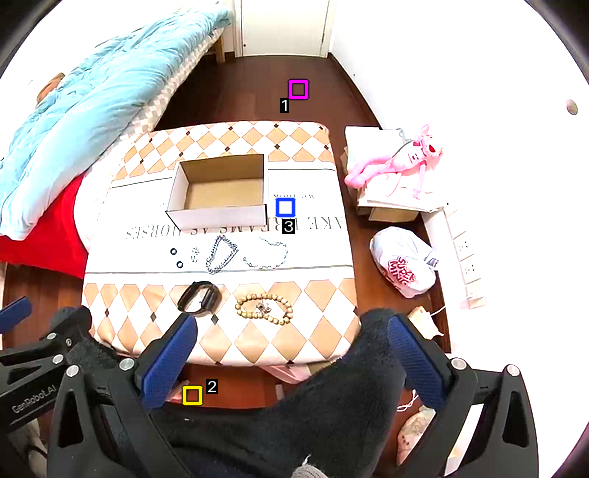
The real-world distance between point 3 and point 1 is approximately 145 centimeters.
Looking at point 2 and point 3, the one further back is point 2.
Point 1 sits 138 centimeters from the camera.
